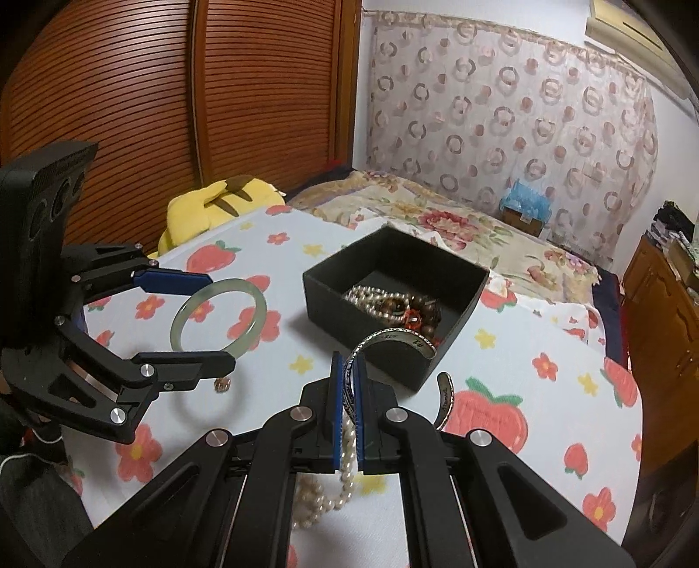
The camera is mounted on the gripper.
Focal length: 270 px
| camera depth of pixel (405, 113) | 1.740 metres. |
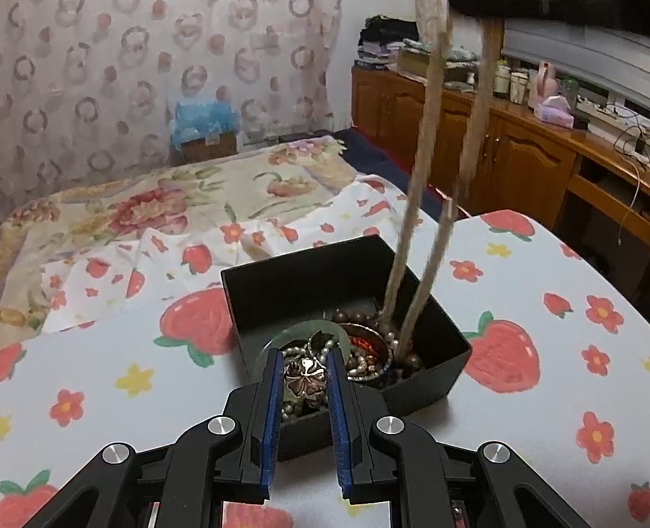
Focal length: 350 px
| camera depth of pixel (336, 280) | 0.281 metres. |
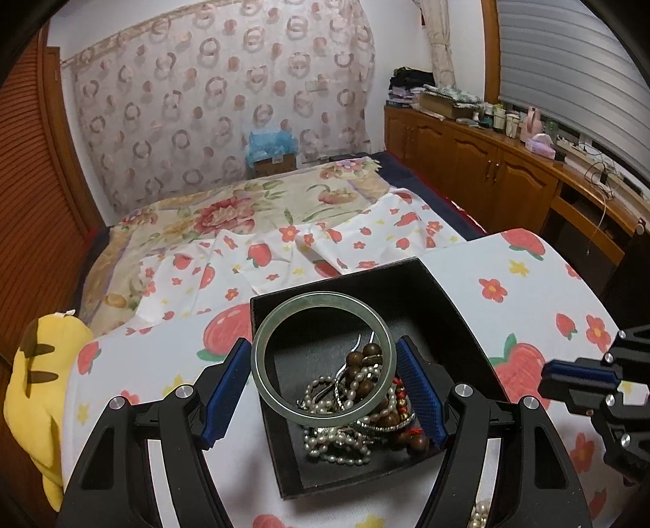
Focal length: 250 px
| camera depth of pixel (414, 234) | 0.625 metres. |
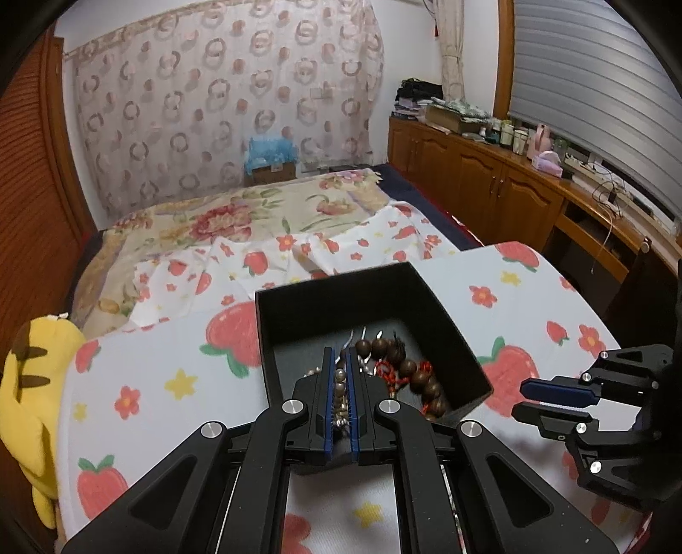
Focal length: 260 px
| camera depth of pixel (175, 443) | 0.150 metres. |
